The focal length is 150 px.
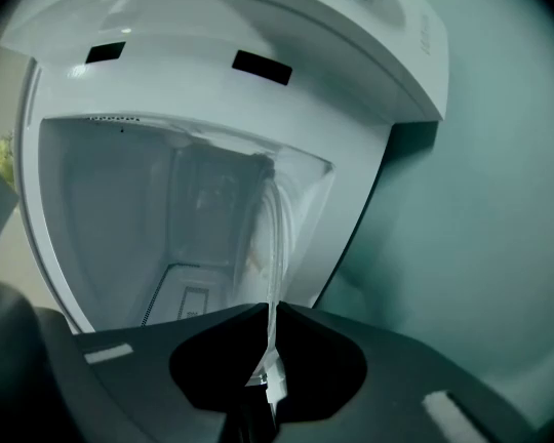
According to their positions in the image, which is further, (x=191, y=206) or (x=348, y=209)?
(x=191, y=206)

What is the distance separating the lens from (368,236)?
0.10 m

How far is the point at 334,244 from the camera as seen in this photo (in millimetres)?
95

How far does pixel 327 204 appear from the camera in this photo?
0.272 ft

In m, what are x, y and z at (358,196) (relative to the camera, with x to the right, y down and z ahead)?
(0.047, -0.015, 0.084)

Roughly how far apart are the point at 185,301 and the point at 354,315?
31.7 cm

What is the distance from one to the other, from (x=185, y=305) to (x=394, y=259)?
0.35m

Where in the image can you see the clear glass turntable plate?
[278, 240]

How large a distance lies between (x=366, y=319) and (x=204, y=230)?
0.33m

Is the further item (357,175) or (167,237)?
(167,237)

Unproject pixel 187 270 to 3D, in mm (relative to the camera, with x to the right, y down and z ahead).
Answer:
(-215, 115, 330)

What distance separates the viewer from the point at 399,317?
0.07m

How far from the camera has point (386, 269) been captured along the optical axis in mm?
82

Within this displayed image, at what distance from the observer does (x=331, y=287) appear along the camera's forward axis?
12.2 cm

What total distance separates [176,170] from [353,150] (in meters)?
0.30

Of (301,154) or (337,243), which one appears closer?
(301,154)

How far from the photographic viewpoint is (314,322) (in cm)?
7.0

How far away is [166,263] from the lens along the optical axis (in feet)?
1.00
